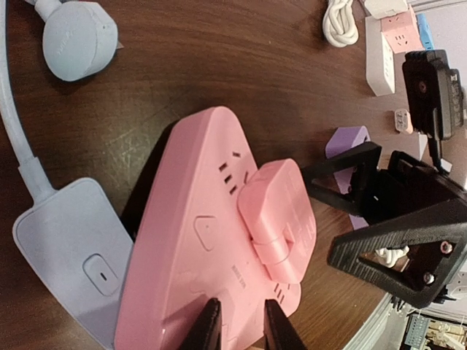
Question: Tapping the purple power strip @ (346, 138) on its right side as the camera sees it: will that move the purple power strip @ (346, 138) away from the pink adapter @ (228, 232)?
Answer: no

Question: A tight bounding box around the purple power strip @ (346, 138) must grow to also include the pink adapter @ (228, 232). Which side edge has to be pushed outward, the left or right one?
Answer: left

